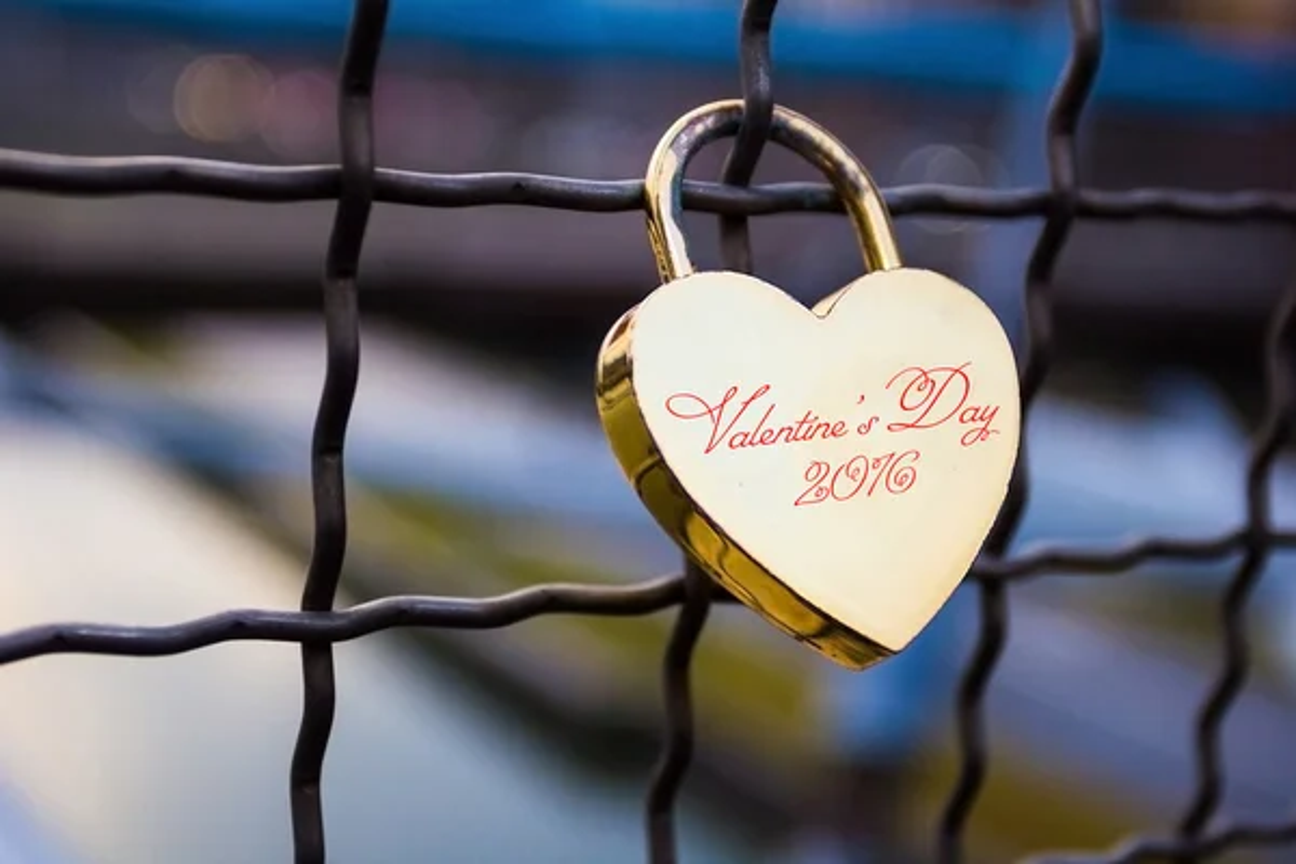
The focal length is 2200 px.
camera to the heart-shaped padlock seen at (813,417) distance pls
Answer: 254 mm.
Depth reading at the padlock shackle?
Answer: 283 mm.
Let me check the distance from the padlock shackle seen at (780,135) to the heart-shaped padlock seen at (813,417).
Answer: 47 mm.
